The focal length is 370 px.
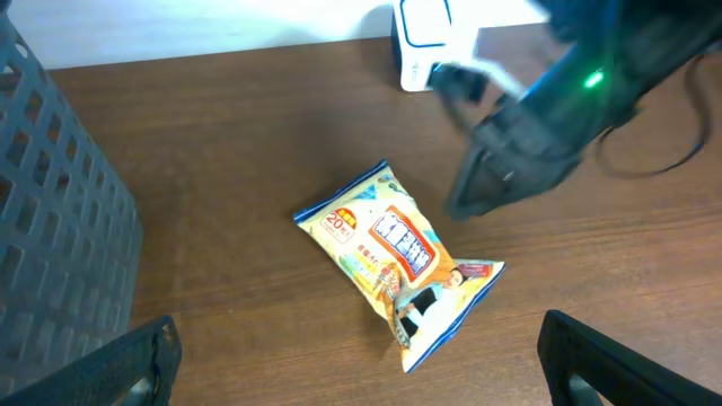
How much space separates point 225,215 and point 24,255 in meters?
0.23

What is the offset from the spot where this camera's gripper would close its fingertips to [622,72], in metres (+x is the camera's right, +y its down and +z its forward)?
(0.166, -0.117, 0.134)

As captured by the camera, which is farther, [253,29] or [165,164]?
[253,29]

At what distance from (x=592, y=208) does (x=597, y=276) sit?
3.77 inches

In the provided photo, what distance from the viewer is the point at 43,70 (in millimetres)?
263

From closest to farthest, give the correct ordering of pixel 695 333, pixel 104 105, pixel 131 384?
pixel 131 384
pixel 695 333
pixel 104 105

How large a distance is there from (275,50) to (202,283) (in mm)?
396

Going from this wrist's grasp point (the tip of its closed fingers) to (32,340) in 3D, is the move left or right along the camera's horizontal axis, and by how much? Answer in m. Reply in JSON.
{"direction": "left", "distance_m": 0.206}

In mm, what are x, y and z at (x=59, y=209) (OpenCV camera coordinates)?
(-220, 4, 264)

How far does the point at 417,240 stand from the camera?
0.39m

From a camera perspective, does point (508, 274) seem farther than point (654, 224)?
No

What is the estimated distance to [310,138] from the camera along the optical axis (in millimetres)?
515

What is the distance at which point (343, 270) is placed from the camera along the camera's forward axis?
40.7cm

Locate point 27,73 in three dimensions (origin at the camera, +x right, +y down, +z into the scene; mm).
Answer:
(-225, -88, 244)

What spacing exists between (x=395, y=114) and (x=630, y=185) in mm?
337

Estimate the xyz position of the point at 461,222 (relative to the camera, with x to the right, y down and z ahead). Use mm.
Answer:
(125, 23, 457)

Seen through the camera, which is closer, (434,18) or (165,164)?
(165,164)

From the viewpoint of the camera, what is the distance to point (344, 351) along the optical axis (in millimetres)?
379

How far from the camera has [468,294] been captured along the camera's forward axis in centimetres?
34.3

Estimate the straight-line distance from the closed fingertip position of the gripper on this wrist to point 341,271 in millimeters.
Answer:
329

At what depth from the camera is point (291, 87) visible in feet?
1.84

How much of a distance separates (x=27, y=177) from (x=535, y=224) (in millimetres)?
491

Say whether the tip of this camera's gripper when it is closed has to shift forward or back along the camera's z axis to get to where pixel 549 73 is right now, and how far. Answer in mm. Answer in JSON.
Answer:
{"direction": "forward", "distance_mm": 157}

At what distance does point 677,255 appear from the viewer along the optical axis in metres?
0.45

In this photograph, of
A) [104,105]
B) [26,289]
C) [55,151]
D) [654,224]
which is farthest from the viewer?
[104,105]

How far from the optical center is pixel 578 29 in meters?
0.25

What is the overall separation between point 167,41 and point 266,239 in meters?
0.38
